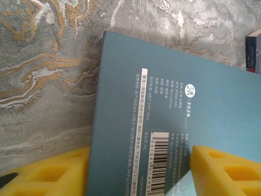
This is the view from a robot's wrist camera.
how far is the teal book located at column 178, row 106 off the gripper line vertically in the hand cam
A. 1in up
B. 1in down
A
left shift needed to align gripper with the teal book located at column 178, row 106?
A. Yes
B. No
B
